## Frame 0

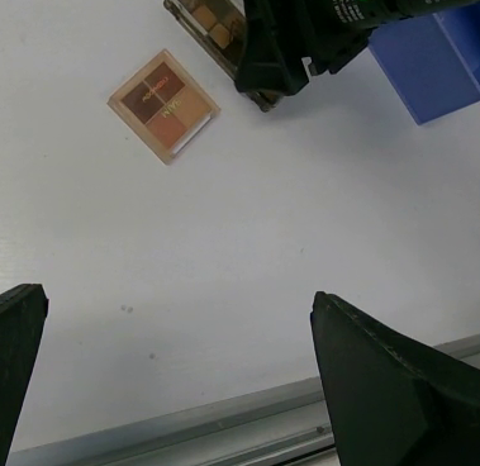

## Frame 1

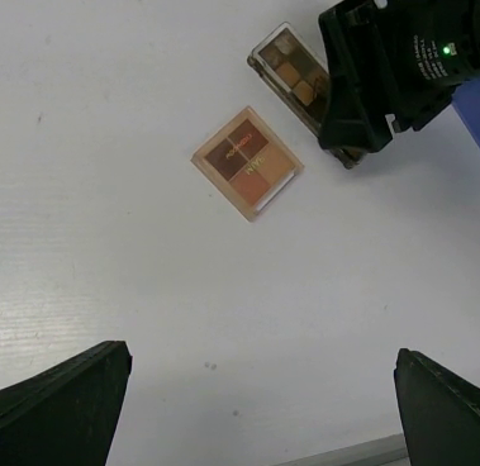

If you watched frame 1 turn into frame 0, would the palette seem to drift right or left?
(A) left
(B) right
A
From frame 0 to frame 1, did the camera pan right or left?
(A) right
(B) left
B
